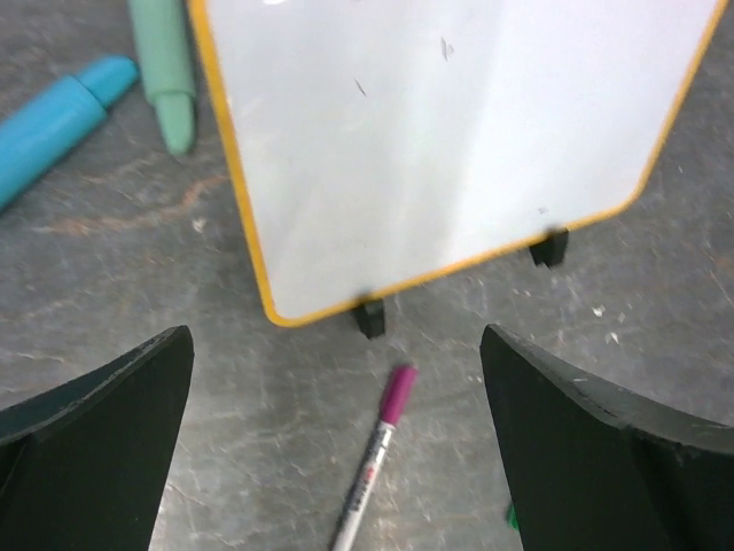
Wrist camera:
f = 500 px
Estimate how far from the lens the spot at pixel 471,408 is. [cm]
36.9 centimetres from the camera.
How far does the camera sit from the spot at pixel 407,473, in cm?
The spot at pixel 407,473 sits about 35.1 centimetres away.
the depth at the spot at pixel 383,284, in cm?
33.3 centimetres, roughly.
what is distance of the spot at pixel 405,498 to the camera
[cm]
Looks like 34.9 centimetres.
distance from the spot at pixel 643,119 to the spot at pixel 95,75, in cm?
roughly 35.3 centimetres
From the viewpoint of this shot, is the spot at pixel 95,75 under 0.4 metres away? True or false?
true
